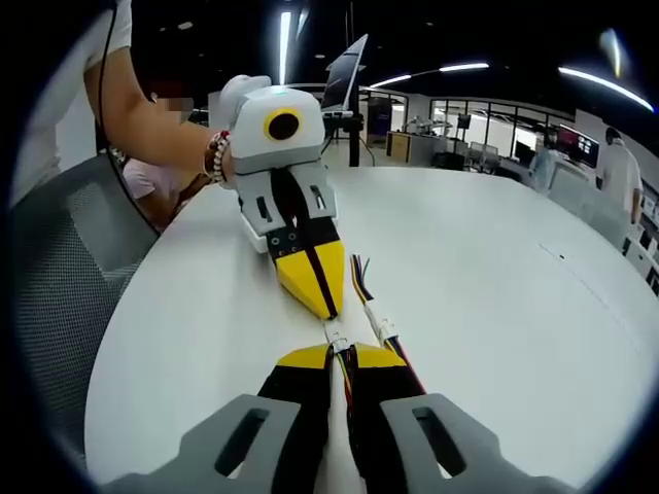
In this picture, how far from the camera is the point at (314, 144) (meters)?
0.167 m.
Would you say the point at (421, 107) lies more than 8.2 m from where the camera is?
Nope.
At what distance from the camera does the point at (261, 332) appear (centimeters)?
13.7 cm.
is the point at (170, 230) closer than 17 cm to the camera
Nope.
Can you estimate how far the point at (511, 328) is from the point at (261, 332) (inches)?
7.7 in.
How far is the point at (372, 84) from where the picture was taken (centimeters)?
485.4 cm.
